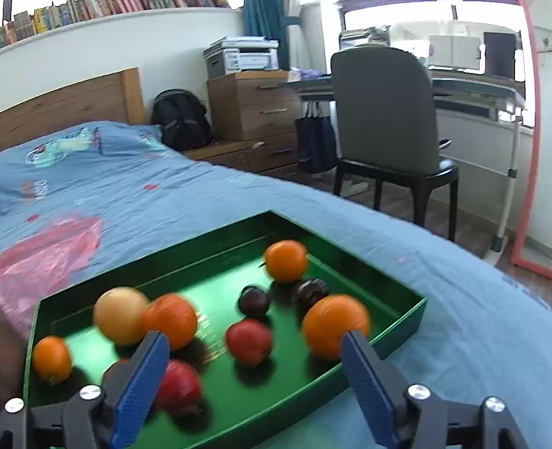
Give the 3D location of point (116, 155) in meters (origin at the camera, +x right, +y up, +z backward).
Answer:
(-0.682, 0.320, -1.094)

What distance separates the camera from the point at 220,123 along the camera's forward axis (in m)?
1.780

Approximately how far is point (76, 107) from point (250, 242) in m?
1.610

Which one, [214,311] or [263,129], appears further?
[263,129]

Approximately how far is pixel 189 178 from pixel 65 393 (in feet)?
1.927

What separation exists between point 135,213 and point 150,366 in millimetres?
463

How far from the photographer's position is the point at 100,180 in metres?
0.848

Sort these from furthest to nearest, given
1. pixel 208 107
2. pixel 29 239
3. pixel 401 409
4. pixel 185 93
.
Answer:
pixel 208 107
pixel 185 93
pixel 29 239
pixel 401 409

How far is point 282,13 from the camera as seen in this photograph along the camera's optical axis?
173.1 centimetres

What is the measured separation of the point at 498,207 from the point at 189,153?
1.689 metres

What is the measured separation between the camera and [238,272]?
11.63 inches

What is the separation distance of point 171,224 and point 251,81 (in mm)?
1413

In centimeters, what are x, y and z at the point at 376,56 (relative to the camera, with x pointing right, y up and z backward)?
(33.5, 55.6, -78.7)

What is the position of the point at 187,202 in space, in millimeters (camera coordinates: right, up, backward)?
(-161, 41, -508)

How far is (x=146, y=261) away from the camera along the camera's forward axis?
28.4 centimetres

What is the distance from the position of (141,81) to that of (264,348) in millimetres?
1850

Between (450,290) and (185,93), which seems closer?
(450,290)

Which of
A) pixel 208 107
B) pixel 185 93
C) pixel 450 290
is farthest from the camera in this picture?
pixel 208 107

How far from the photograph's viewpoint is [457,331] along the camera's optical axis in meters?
0.179

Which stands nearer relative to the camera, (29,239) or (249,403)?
(249,403)

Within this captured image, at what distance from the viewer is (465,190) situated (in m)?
1.354

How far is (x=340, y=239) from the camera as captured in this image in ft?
1.051

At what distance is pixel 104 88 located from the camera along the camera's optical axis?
134.4cm
